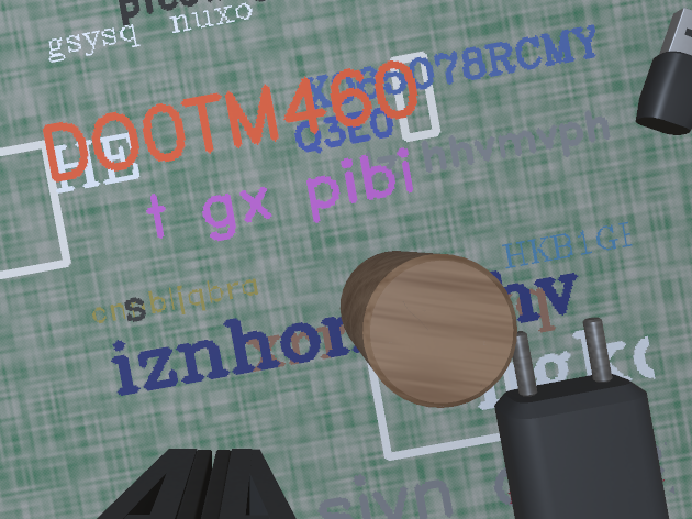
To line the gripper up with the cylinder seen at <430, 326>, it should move 3.9 centimeters right and 2.2 centimeters up.
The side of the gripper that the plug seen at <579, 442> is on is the right.
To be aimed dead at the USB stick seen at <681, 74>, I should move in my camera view up.
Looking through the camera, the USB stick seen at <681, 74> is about 15.5 centimeters away.
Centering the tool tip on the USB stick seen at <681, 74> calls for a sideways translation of 11.0 centimeters right.
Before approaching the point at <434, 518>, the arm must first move 5.2 centimeters right and 4.1 centimeters down.
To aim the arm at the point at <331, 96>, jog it 2.4 centimeters right and 7.1 centimeters up.
